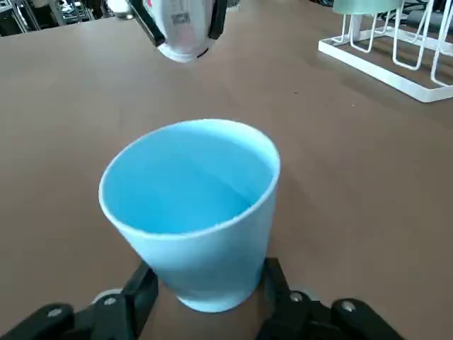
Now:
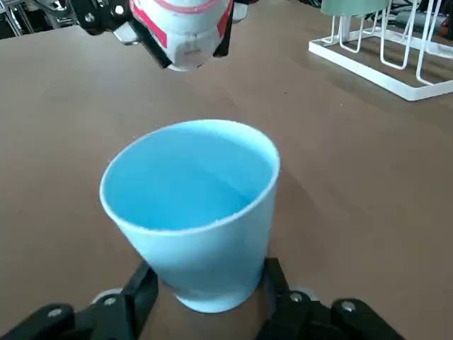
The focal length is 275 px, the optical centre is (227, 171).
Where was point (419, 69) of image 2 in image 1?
[434, 70]
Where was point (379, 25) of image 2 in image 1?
[391, 25]
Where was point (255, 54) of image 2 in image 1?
[263, 53]
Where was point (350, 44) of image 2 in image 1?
[361, 44]
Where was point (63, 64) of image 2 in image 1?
[69, 60]
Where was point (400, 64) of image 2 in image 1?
[414, 65]
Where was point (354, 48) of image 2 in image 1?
[366, 48]
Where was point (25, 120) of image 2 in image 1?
[29, 115]
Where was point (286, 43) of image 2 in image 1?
[294, 42]
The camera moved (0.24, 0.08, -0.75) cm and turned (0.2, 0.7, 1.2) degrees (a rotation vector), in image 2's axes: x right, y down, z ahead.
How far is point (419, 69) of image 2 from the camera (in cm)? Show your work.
Same point in image 1: (434, 70)
Lens distortion: small
Without the rotation = (434, 70) rotated by (-0.2, -0.7, -1.2) degrees = (426, 68)
Disparity in x = 426 - 419 = 7 px, too small to triangulate
Depth ≈ 31.4 cm
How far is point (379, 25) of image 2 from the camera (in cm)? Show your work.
Same point in image 1: (391, 25)
Lens distortion: small
Without the rotation = (391, 25) rotated by (-0.2, -0.7, -1.2) degrees = (383, 24)
Disparity in x = 383 - 379 = 4 px, too small to triangulate
Depth ≈ 48.0 cm
